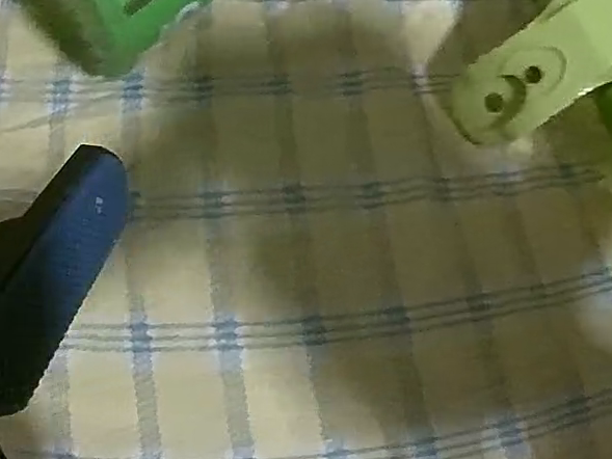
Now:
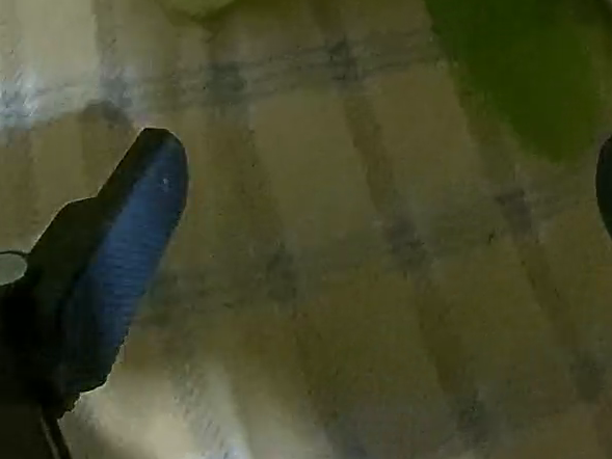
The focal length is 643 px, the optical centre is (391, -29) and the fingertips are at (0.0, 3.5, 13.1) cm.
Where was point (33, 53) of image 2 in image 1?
[381, 157]
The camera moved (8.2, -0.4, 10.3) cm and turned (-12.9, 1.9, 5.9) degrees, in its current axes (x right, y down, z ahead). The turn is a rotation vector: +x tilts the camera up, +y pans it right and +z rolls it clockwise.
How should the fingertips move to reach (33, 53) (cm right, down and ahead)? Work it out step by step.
In image 1: (381, 157)
Lens distortion: too large to triangulate
Estimated depth ≈ 14.1 cm
Right of the camera ≈ -8.9 cm
Down from the camera ≈ 2.1 cm
Offset = (right, down, depth) - fingertips = (-8.9, 2.1, 14.1) - (0.0, 3.5, 13.1) = (-8.9, -1.4, 1.0) cm
Between the fingers? no
